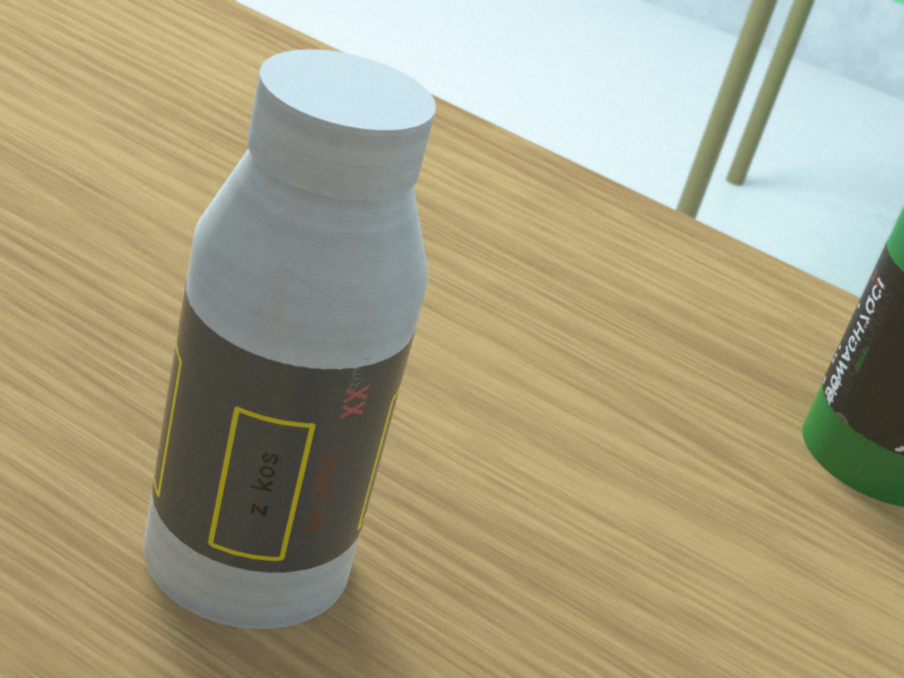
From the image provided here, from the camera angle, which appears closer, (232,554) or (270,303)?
(270,303)

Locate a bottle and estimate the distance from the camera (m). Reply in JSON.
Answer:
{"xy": [291, 344], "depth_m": 0.244}

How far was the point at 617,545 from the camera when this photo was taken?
0.329 meters

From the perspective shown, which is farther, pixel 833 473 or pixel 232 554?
pixel 833 473

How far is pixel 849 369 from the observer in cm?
36.6

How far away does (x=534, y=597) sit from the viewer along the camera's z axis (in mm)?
307

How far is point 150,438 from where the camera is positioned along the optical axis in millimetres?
321

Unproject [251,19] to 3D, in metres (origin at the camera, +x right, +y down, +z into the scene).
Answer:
(-0.075, -0.119, 0.538)

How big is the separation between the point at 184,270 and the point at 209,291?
5.43 inches

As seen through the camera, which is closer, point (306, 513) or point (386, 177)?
point (386, 177)

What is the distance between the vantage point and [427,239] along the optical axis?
42.8cm

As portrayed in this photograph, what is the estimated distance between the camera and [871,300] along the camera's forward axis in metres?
0.360

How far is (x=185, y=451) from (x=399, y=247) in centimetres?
5.7

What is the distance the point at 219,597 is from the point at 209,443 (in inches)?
1.36

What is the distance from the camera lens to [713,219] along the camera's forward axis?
204.4 cm

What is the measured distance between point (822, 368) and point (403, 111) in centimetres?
21.9

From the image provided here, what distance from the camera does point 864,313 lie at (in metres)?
0.362

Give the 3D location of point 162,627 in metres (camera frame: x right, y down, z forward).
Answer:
(-0.055, 0.055, 0.275)
